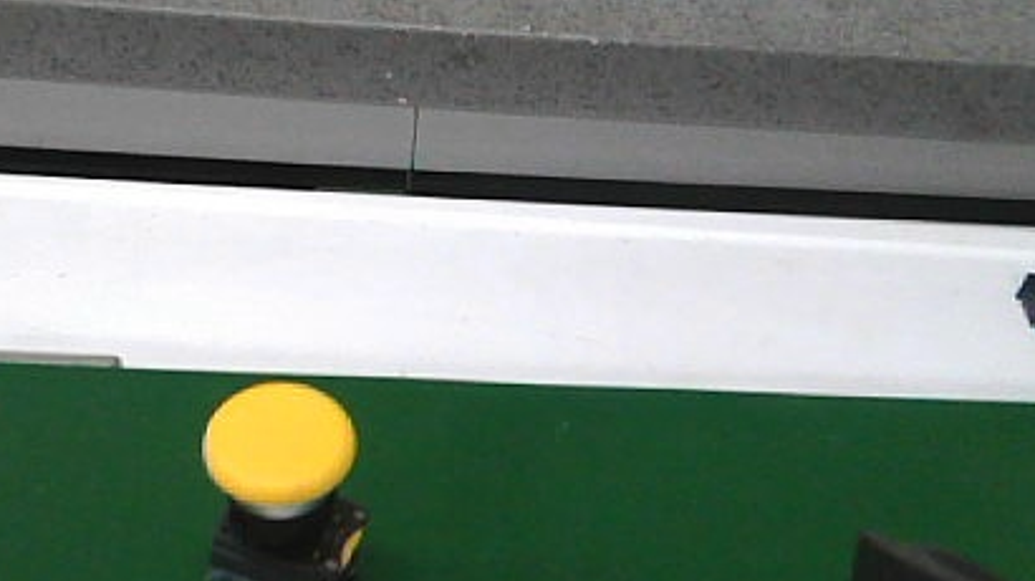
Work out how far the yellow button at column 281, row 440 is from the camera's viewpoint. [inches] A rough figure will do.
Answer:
12 in
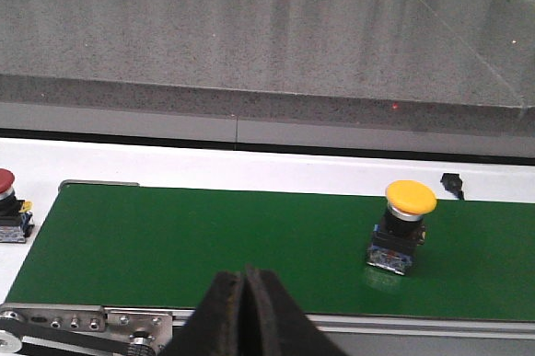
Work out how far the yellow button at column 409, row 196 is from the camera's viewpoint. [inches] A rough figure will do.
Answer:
14 in
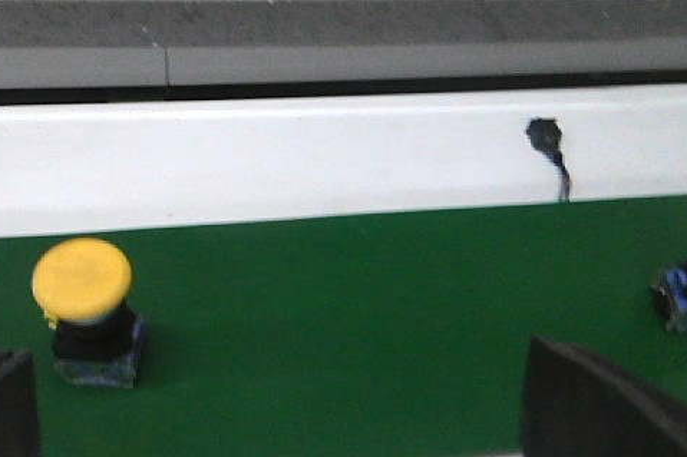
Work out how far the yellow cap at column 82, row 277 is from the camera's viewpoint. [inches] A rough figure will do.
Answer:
11 in
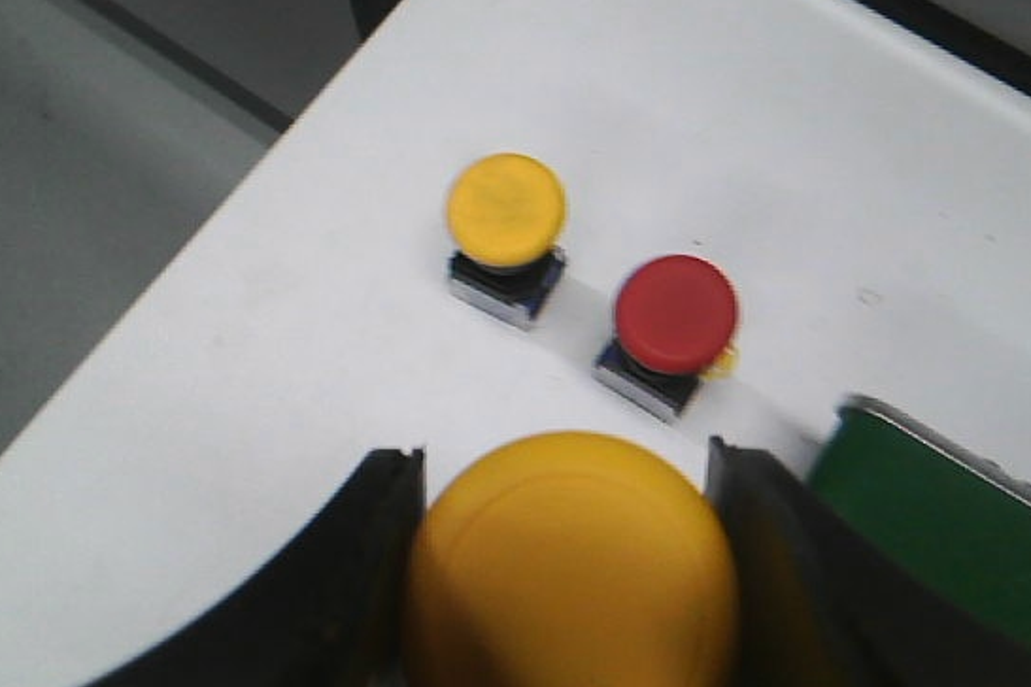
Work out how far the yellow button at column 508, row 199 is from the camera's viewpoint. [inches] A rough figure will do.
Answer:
11 in
